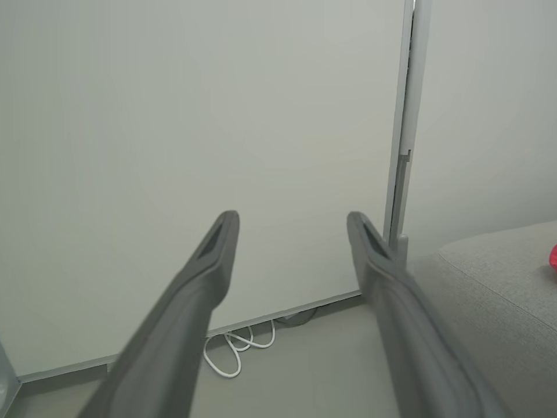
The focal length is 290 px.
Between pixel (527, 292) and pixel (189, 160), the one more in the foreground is pixel (527, 292).
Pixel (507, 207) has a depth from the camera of 959 mm.
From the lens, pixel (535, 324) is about 364 mm away.
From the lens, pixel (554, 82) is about 827 mm away.
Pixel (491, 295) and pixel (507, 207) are 734 mm apart.
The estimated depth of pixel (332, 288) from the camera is 832 mm.
